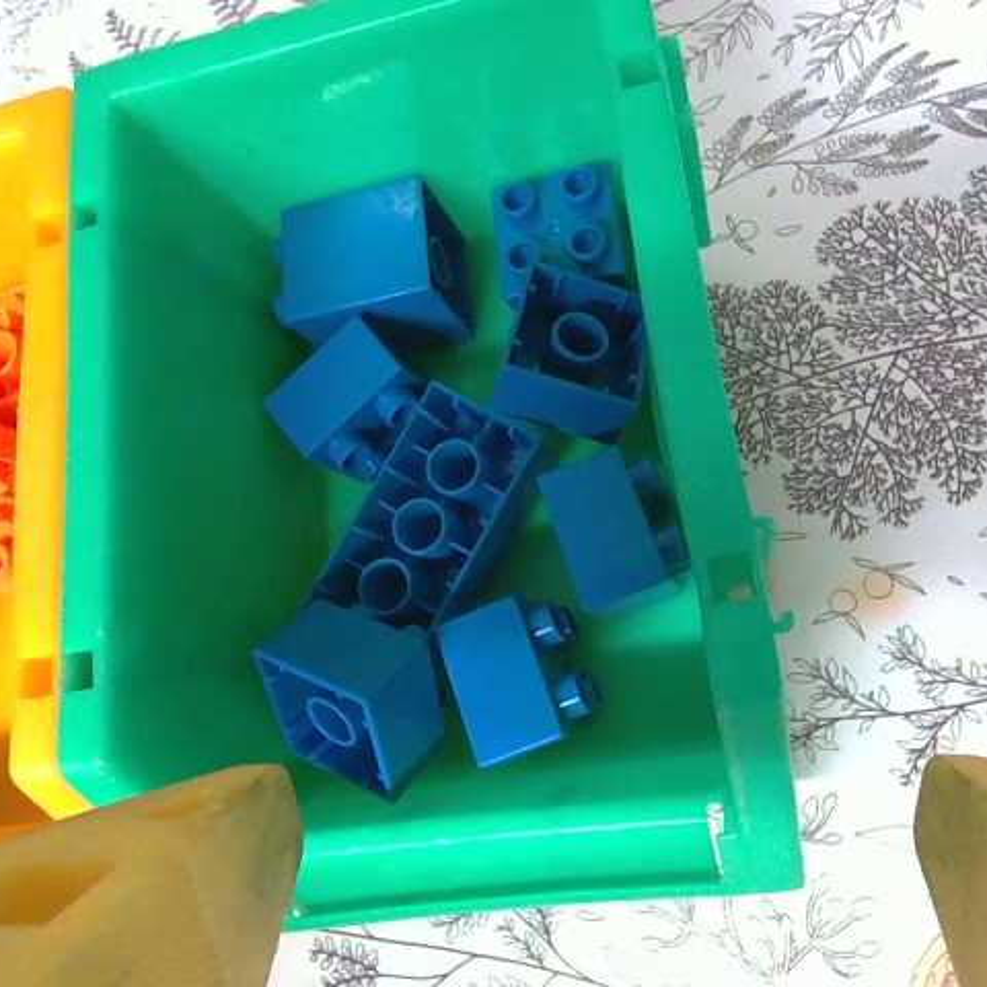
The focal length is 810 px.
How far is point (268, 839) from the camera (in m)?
0.087
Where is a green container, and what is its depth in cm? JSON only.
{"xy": [202, 525], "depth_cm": 16.5}
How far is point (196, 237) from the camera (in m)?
0.179
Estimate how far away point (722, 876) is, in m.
0.150
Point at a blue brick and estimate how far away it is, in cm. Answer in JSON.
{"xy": [352, 679], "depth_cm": 15.6}
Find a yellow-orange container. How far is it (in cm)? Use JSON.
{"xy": [1, 159], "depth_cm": 17.2}
